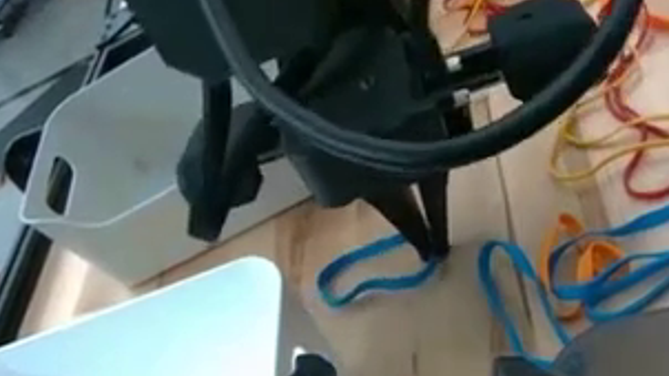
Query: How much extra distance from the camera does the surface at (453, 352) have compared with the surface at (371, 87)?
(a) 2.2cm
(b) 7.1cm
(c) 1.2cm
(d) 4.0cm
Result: (b) 7.1cm
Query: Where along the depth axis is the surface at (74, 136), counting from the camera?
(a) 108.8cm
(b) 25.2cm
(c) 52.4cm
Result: (c) 52.4cm
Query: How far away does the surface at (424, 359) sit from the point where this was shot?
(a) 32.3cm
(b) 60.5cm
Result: (a) 32.3cm
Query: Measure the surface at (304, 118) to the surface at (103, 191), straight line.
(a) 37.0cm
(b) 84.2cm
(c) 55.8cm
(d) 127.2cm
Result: (a) 37.0cm
